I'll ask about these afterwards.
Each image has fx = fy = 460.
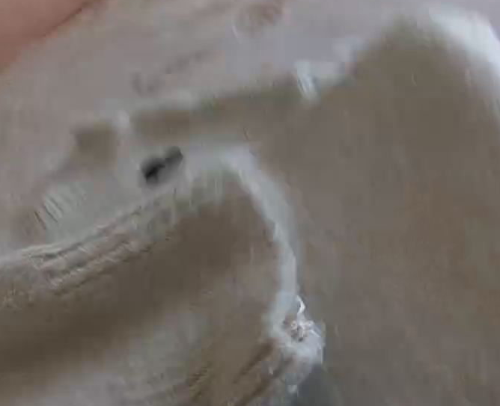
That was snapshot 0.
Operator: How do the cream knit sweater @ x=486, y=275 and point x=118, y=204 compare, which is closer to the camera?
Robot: the cream knit sweater @ x=486, y=275
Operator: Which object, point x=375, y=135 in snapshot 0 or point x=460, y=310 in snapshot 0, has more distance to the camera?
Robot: point x=375, y=135 in snapshot 0
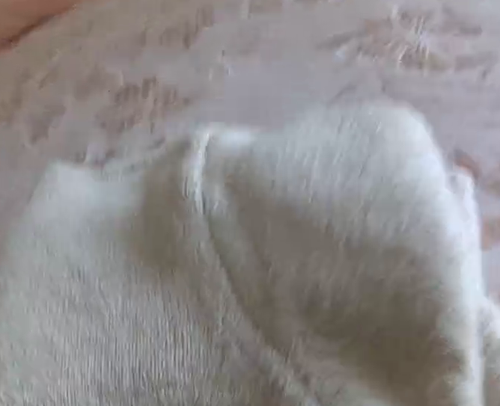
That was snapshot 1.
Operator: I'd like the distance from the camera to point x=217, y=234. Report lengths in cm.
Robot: ~18.5 cm
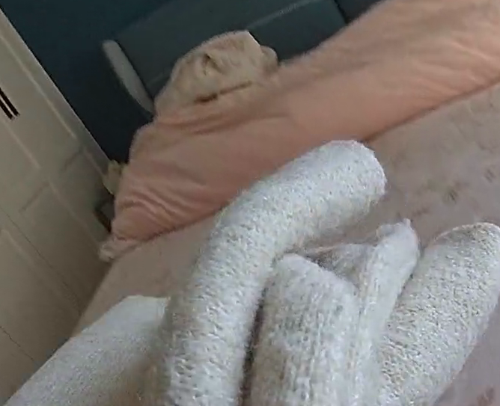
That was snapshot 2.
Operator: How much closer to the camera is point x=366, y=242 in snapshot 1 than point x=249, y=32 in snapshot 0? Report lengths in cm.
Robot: 13.3 cm
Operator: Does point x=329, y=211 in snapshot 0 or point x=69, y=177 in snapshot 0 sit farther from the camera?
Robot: point x=69, y=177 in snapshot 0
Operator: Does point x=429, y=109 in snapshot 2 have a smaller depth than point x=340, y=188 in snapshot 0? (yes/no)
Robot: no
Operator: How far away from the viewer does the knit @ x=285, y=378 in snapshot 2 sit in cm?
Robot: ~7.5 cm
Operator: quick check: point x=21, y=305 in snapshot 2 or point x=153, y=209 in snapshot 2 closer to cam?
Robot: point x=153, y=209 in snapshot 2
